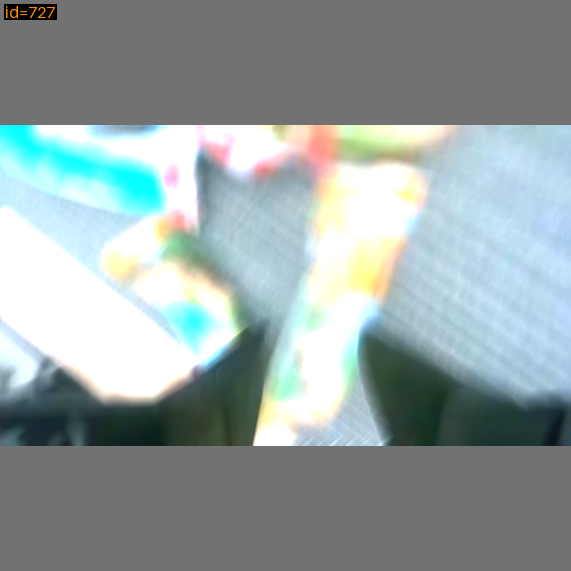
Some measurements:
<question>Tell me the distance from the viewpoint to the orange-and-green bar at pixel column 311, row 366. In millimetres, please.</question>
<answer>146</answer>
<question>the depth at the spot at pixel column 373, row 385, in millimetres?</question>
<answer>94</answer>
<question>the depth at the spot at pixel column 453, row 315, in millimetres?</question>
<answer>128</answer>
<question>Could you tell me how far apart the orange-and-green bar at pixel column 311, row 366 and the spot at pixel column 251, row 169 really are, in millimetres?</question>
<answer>96</answer>
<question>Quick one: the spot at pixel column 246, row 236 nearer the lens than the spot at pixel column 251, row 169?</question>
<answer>no</answer>
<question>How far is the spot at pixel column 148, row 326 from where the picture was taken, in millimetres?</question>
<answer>191</answer>
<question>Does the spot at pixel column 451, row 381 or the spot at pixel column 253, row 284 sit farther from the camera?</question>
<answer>spot at pixel column 253, row 284</answer>
